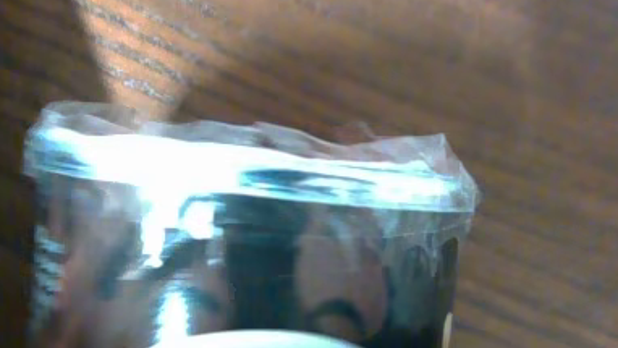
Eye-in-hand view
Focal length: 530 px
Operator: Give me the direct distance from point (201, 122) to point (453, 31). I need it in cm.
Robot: 6.1
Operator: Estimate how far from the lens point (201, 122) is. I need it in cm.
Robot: 11.9
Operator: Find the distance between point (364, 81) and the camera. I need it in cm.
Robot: 12.2
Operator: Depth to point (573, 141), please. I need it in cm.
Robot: 12.5
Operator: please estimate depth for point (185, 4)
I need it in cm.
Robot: 11.9
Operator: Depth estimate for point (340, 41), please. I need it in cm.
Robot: 12.1
